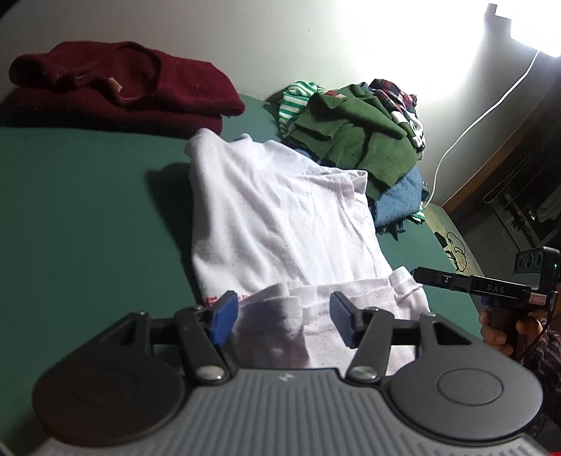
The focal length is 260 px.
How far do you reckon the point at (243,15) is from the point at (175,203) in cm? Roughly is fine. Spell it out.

thirty-eight centimetres

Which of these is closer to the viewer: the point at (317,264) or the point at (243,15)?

the point at (317,264)

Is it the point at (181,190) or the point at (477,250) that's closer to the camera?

the point at (181,190)

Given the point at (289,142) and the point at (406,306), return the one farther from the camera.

the point at (289,142)

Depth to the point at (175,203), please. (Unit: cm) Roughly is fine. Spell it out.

twenty-two centimetres

